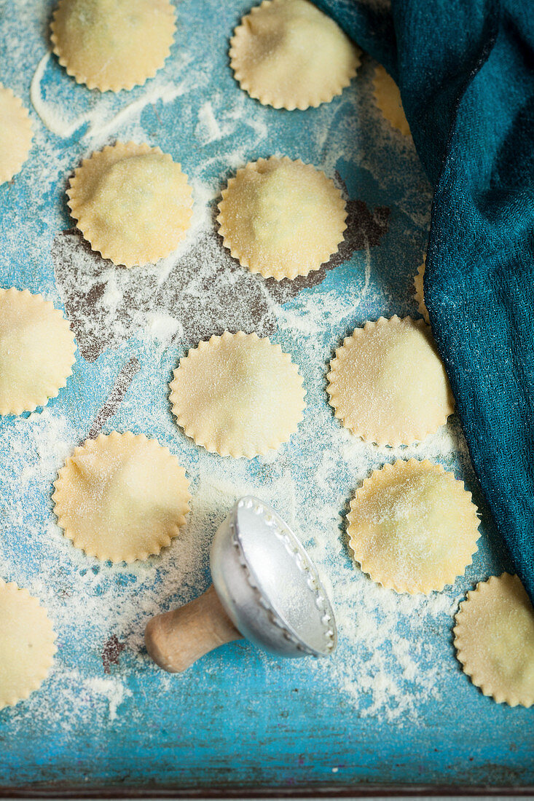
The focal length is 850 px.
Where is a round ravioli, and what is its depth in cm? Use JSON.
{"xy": [237, 395], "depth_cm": 39.6}
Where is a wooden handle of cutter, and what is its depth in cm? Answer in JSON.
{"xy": [189, 633], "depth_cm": 35.7}
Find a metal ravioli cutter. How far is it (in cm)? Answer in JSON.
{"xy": [250, 595], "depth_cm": 33.9}
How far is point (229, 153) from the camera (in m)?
0.433
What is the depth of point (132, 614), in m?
0.385
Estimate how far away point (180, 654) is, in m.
0.359
